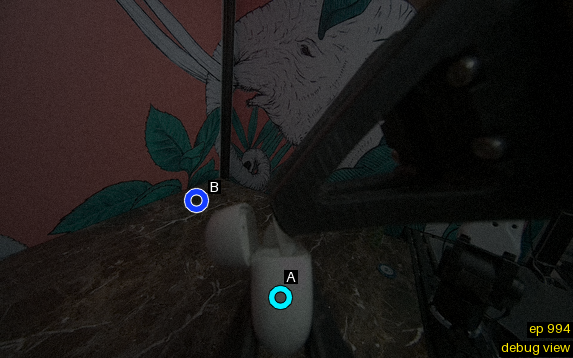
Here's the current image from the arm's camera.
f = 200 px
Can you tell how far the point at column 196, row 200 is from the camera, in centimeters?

65.3 centimetres

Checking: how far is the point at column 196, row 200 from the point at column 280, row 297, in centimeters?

65.7 centimetres

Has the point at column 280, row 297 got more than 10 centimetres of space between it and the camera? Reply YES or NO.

NO

